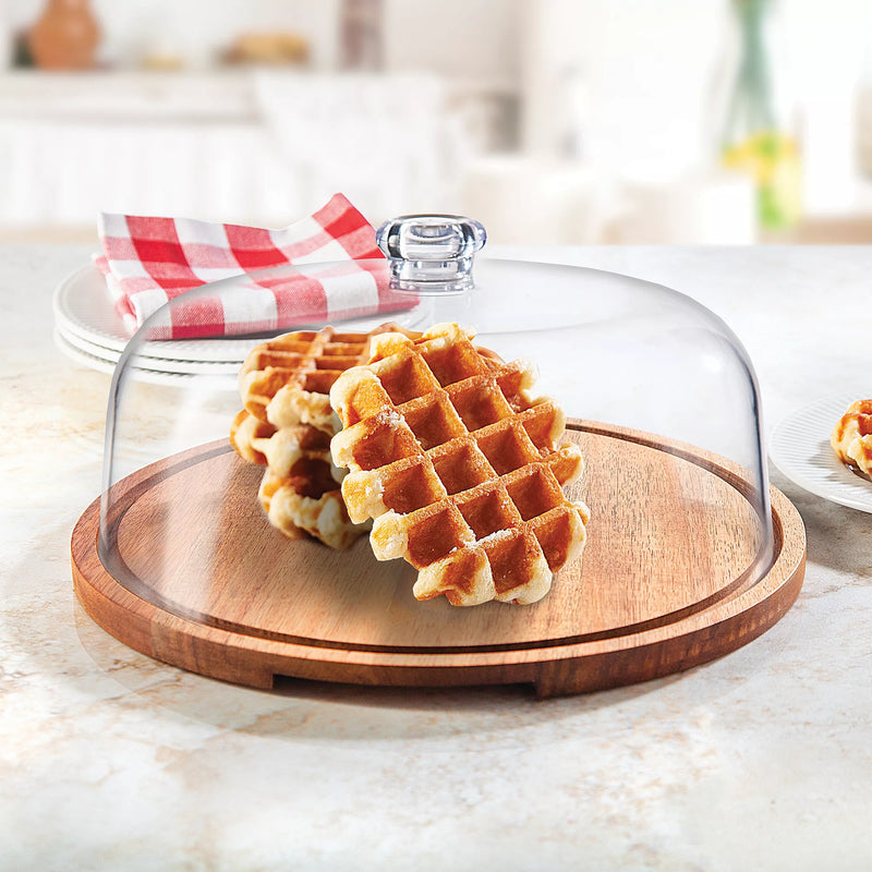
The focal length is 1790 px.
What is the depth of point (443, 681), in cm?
67.6
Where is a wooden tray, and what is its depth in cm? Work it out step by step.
Pixel: (372, 618)
Endpoints: (77, 585), (802, 574)
Span in pixels = √((802 − 77)² + (585 − 574)²) = 725 px
Actual span ≈ 29.6 cm
Distance from the camera = focal length × actual span ÷ span in pixels = 1790 × 29.6 ÷ 725 = 73.1 cm
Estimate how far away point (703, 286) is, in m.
1.30
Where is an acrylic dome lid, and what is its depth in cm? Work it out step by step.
Pixel: (583, 358)
Endpoints: (104, 483), (758, 439)
Span in pixels = √((758 − 104)² + (483 − 439)²) = 655 px
Actual span ≈ 29.7 cm
Distance from the camera = focal length × actual span ÷ span in pixels = 1790 × 29.7 ÷ 655 = 81.2 cm
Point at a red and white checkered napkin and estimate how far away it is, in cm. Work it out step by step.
Pixel: (249, 257)
Endpoints: (103, 270), (414, 297)
Span in pixels = √((414 − 103)² + (297 − 270)²) = 312 px
Actual span ≈ 18.4 cm
Distance from the camera = focal length × actual span ÷ span in pixels = 1790 × 18.4 ÷ 312 = 105.6 cm
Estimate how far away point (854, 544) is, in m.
0.81
